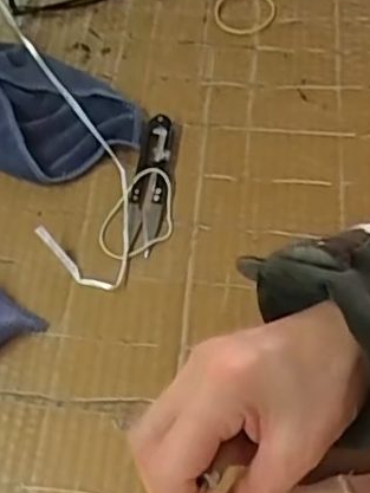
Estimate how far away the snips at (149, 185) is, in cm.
46.0
